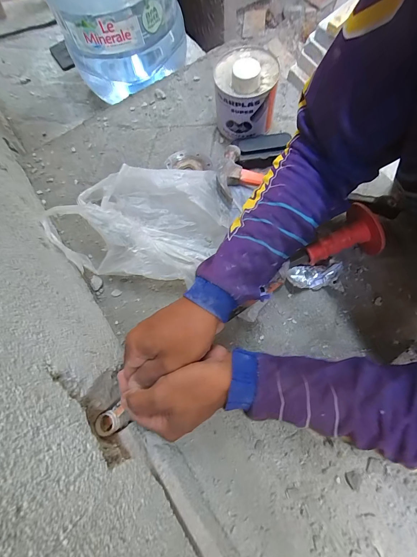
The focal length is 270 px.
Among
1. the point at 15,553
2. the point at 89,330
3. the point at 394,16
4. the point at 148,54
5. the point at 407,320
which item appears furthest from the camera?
the point at 148,54

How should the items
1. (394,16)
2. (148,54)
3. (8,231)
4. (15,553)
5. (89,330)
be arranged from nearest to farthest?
(15,553) < (394,16) < (8,231) < (89,330) < (148,54)

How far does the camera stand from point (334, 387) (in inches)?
10.22

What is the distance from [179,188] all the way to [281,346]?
0.26 meters

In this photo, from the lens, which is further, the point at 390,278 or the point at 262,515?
the point at 390,278

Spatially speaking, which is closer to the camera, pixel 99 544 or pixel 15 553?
pixel 15 553

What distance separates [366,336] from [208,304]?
0.26 meters

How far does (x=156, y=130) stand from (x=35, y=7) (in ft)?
1.88

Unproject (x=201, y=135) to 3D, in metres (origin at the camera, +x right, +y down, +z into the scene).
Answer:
(-0.012, -0.257, 0.494)

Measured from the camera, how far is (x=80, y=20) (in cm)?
44.5

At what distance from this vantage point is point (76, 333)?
0.905 feet

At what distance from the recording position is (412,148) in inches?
9.79

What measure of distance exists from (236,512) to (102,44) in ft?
2.42

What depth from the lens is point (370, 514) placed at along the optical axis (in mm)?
352

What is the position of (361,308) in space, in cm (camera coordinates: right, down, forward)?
(21.9, 4.3, 39.2)

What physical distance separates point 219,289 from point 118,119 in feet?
1.40

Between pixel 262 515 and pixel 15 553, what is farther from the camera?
pixel 262 515

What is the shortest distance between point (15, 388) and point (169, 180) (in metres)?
0.32

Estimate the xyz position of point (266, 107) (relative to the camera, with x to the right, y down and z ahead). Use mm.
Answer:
(89, -262, 422)

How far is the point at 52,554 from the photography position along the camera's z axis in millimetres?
120

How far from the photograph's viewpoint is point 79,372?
23.9 centimetres

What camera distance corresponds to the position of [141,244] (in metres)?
0.37

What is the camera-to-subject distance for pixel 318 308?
0.40 m
